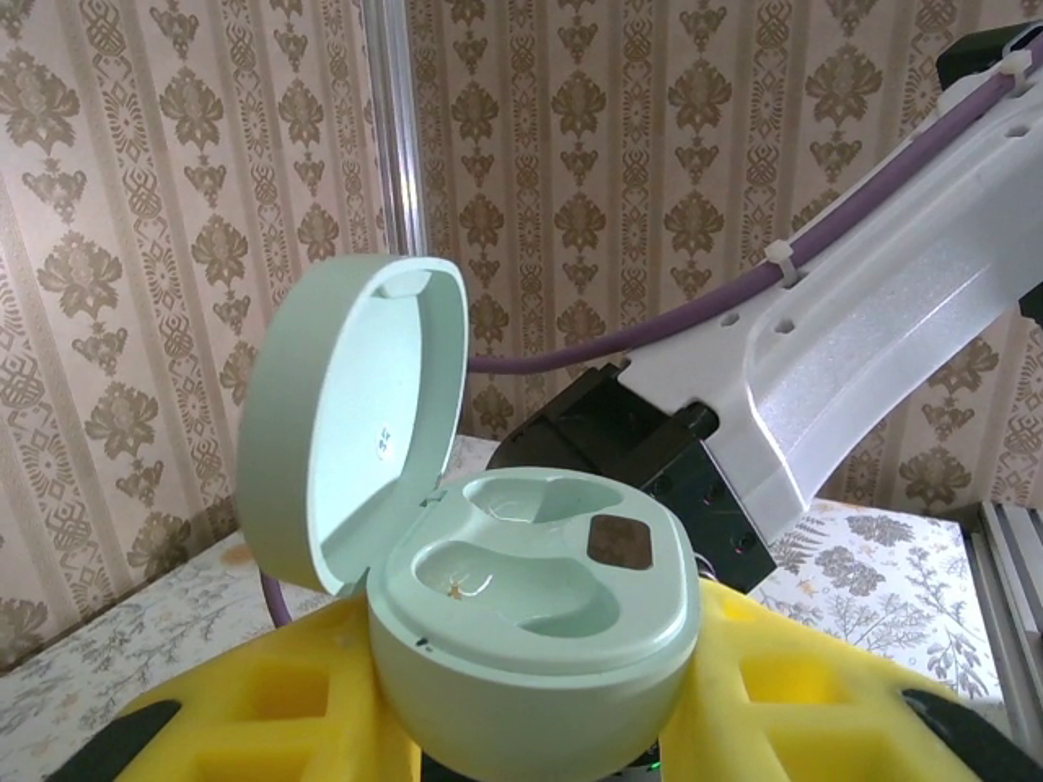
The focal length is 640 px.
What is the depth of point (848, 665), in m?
0.065
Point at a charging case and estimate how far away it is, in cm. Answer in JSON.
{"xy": [533, 593], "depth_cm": 7.5}
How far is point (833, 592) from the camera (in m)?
0.558
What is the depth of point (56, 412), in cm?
53.4
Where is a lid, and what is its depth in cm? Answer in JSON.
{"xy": [356, 383], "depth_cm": 8.6}
